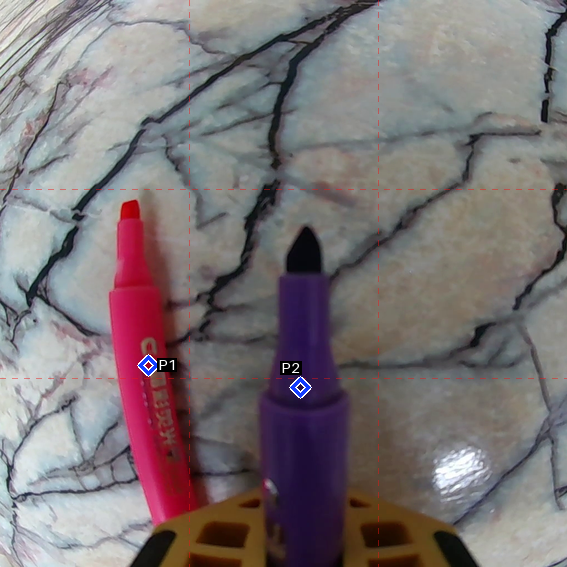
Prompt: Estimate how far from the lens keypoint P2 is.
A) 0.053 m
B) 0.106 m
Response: A

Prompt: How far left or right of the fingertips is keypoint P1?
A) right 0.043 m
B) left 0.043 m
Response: B

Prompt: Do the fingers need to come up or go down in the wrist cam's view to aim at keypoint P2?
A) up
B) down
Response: A

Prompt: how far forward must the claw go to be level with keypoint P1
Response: 0.012 m

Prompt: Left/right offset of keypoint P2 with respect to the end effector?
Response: left 0.003 m

